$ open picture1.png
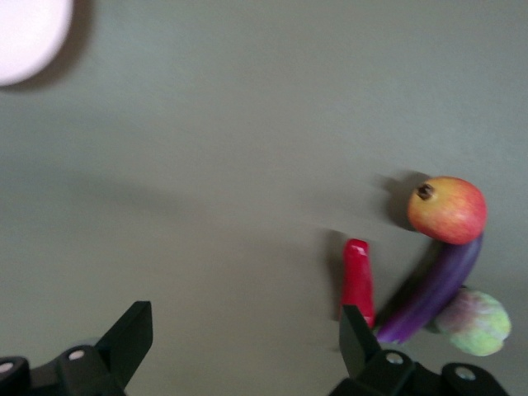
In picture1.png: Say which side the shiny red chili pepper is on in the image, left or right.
right

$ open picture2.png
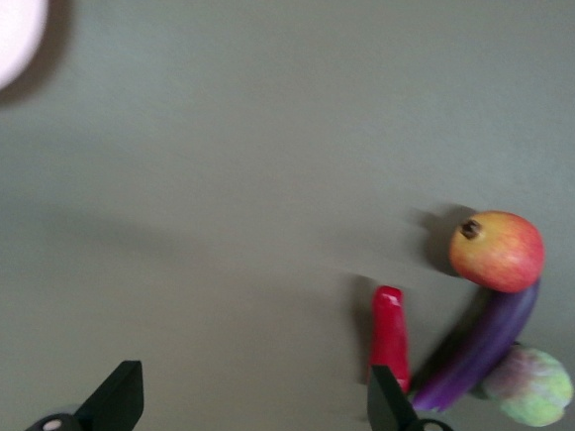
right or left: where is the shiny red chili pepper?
right

